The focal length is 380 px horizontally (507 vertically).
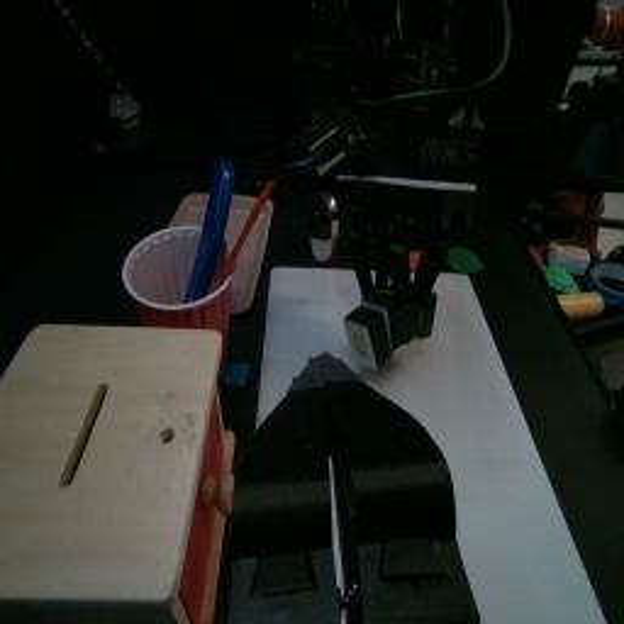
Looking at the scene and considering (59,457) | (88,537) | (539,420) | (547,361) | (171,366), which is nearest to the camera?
(88,537)

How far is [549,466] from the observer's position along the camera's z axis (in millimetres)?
340

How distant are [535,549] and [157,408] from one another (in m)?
0.295

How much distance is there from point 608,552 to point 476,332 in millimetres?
195

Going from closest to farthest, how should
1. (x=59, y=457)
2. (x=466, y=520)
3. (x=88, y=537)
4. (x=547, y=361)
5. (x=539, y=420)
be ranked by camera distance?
(x=88, y=537), (x=59, y=457), (x=466, y=520), (x=539, y=420), (x=547, y=361)

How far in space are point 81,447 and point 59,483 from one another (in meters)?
0.020

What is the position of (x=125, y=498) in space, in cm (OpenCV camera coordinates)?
(-10.2, 7.4, 20.3)

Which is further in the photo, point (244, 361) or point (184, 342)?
point (244, 361)

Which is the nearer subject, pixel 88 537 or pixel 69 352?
pixel 88 537

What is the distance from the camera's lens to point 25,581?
18.0 centimetres

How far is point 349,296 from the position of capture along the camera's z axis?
469 mm

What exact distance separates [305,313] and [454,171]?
39.9 cm

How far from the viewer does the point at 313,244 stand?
0.504 meters

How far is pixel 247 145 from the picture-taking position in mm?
742

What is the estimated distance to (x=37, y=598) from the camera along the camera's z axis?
17.6cm

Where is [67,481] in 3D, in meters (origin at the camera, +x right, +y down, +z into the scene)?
(-0.140, 0.070, 0.213)

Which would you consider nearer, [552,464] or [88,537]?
[88,537]

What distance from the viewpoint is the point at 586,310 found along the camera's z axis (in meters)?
0.686

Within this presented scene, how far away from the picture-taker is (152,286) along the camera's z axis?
358mm

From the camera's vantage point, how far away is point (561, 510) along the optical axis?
315 millimetres

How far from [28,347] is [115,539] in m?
0.142

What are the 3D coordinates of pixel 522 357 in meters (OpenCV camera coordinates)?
(0.238, 0.032, 0.422)

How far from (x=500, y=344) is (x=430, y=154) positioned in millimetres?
422
